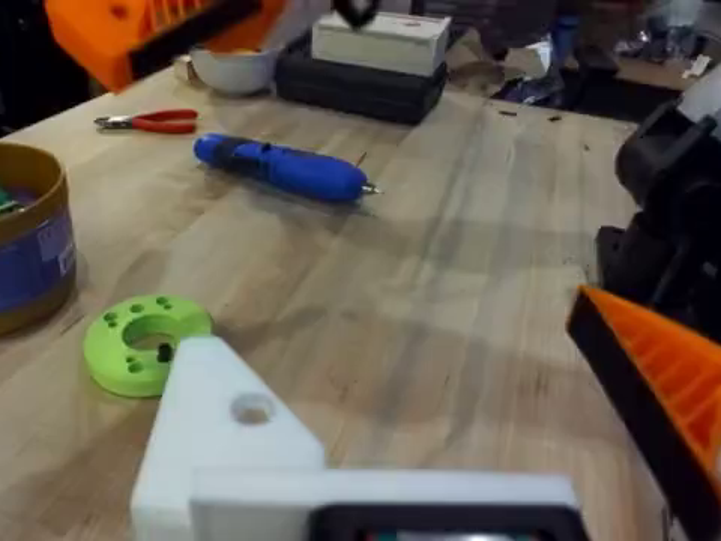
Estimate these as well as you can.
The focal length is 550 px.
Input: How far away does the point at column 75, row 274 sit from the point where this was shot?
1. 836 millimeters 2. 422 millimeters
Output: 2
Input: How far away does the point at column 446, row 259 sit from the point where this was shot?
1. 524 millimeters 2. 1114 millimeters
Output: 1
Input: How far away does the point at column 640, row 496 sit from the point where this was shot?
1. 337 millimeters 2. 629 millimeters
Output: 1
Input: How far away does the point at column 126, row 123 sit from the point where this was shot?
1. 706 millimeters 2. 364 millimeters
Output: 1
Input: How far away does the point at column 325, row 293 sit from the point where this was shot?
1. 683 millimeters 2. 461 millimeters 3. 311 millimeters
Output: 2
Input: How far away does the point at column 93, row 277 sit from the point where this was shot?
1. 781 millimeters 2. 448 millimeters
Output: 2
